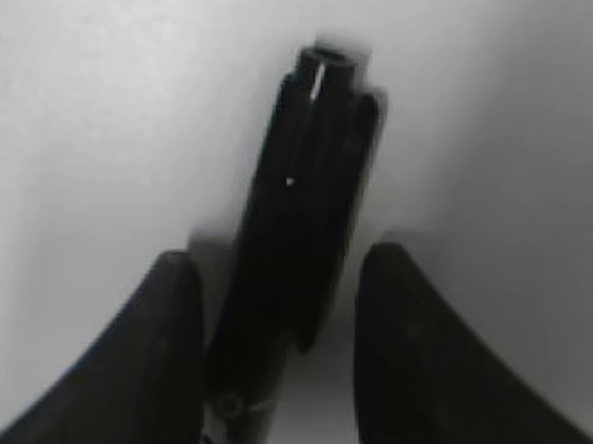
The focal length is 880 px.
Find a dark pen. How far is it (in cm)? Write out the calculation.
Position in the image: (296, 226)
Opposite edges: (221, 314), (314, 338)
Size in pixels = √((314 − 221)² + (338 − 314)²) = 96 px
Physical size ≈ 1.2 cm
Depth = focal length × physical size ÷ size in pixels = 880 × 1.2 ÷ 96 = 11.0 cm
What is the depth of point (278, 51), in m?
0.100
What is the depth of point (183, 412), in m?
0.100
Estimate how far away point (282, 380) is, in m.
0.117
